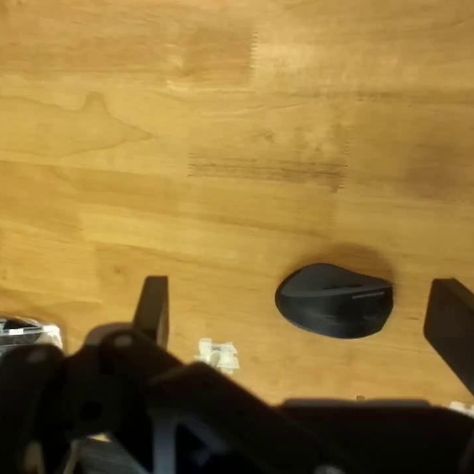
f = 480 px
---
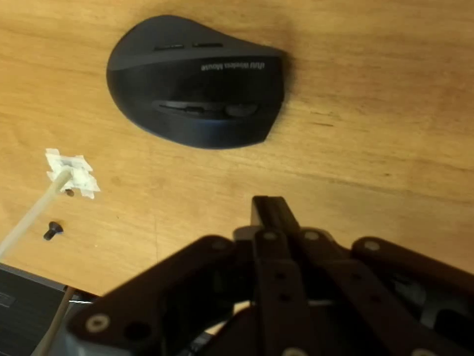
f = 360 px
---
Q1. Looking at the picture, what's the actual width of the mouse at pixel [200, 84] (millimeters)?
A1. roughly 61mm

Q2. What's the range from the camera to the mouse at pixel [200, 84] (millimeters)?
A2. roughly 174mm

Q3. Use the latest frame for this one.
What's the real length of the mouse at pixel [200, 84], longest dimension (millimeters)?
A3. roughly 95mm

